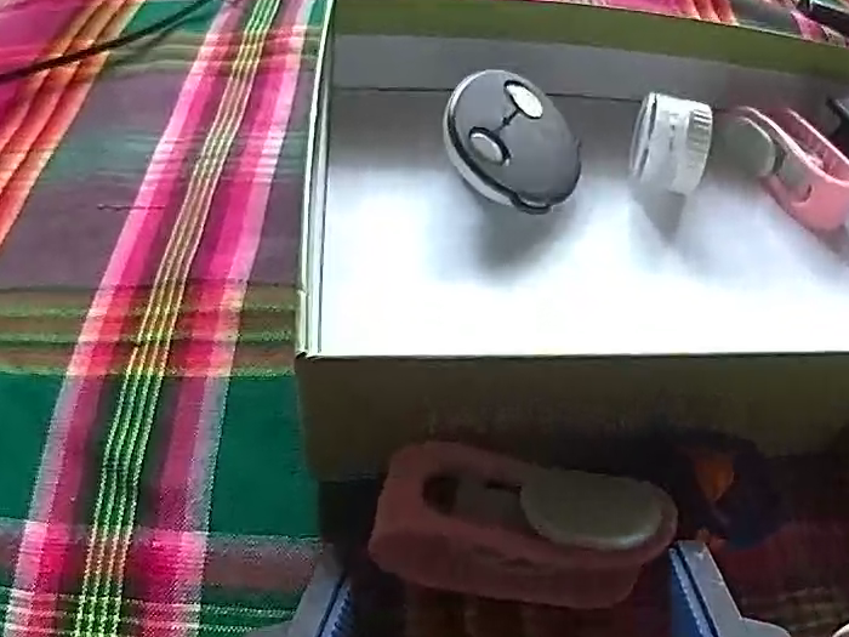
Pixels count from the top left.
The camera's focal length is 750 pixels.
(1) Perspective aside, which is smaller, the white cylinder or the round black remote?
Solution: white cylinder
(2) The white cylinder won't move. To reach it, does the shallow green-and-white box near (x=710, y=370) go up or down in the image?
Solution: up
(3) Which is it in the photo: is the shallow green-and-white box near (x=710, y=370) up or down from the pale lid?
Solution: up
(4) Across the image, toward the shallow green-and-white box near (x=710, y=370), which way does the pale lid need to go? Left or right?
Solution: right
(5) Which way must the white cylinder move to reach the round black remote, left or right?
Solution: left
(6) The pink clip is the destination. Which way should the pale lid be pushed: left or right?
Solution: right
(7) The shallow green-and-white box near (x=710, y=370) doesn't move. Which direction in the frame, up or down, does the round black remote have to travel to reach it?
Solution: down
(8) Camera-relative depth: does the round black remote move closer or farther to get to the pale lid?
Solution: closer
